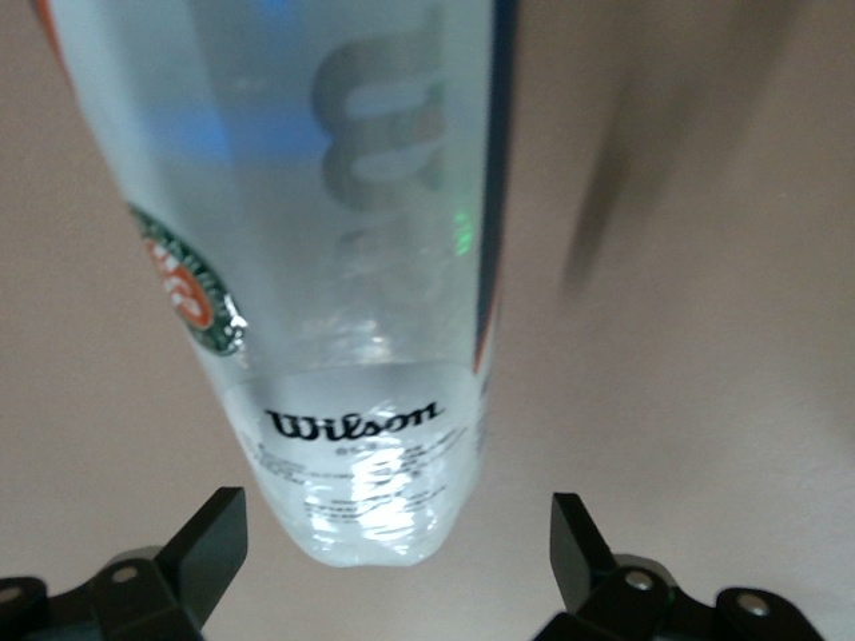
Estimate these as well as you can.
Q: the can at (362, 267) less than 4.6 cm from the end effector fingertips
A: Nope
